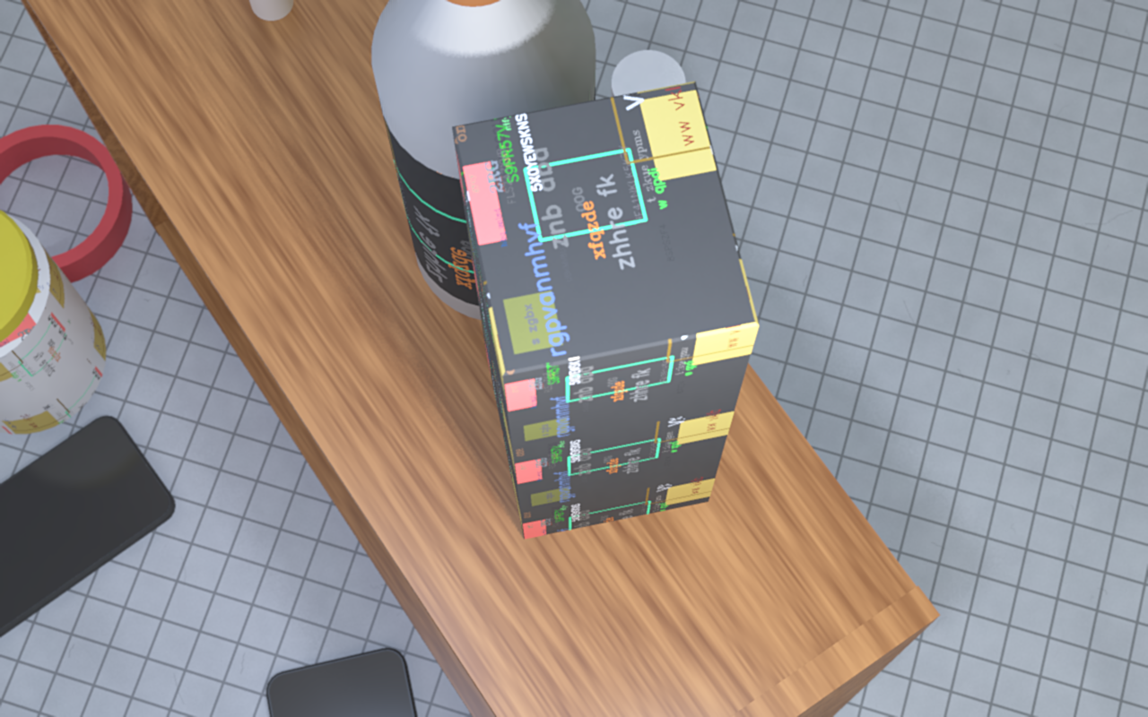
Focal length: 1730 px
From where this photo was taken, how far away is the point at (69, 468)? I need it in inches.

37.5 inches

Give the depth of the box @ (606, 303) relative to the camera. I need it in inches.

18.1 inches

what's the real distance the point at (158, 211) to the box @ (606, 303)
I need it in inches.

22.8 inches

Distance between the point at (8, 148) and the point at (53, 276) please
I need it in inches.

6.1 inches

For this image, is the camera closer to the point at (995, 16) or not, when compared with the point at (53, 276)? Yes or no?

no

Find the real distance, not the image one, between the point at (549, 461) and the point at (69, 468). I need it in inches.

19.4 inches

From where this photo was taken, how far away is the point at (158, 211)? I need it in inches.

38.6 inches

If you measured straight from the point at (804, 689) to the point at (995, 16) with a ruler, what would you get? I need it in inches.

22.6 inches

